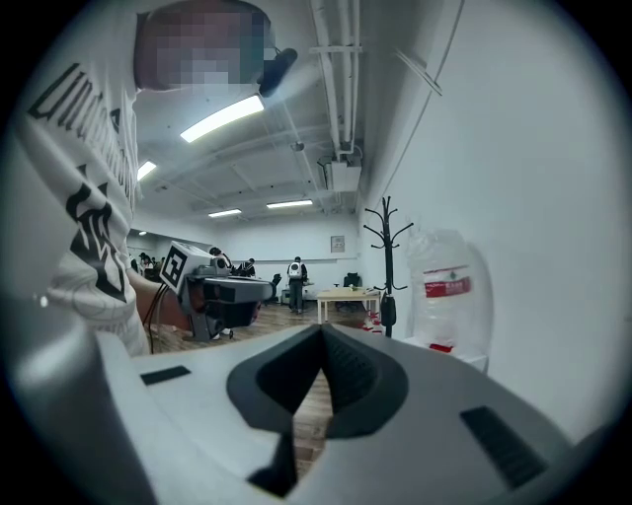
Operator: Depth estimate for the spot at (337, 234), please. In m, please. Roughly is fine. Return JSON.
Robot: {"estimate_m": 5.13}
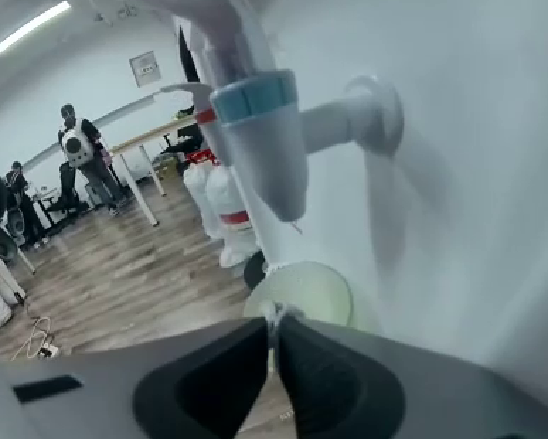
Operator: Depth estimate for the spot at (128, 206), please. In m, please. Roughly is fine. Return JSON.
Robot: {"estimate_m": 2.83}
